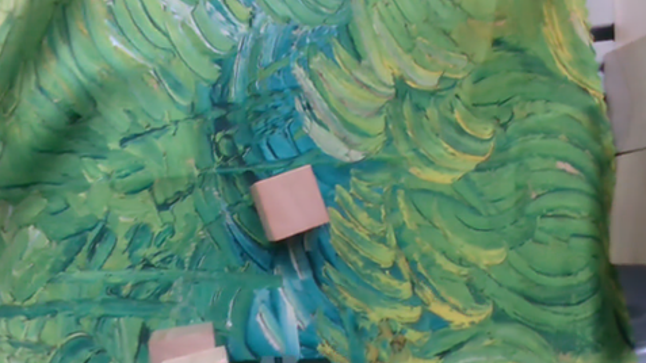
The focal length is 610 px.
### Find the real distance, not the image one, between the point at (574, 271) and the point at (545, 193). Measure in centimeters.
4.6 cm

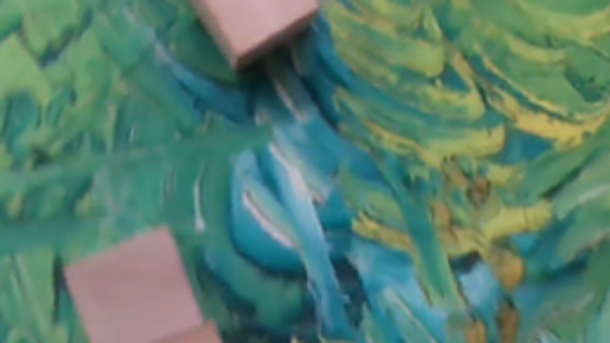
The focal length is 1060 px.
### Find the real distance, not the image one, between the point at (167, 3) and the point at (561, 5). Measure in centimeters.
13.2 cm

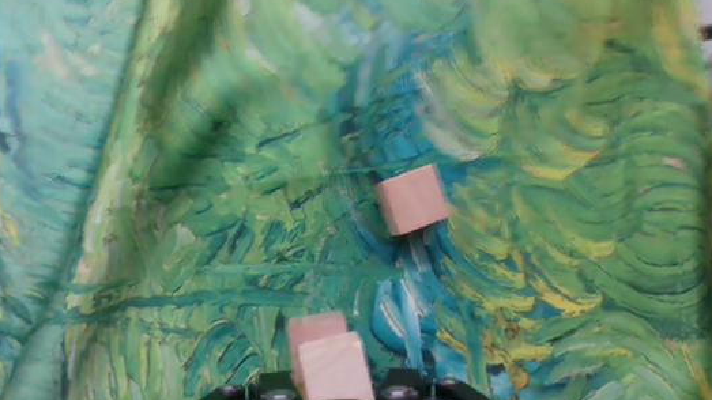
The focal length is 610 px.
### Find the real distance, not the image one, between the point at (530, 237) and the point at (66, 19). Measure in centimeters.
29.0 cm

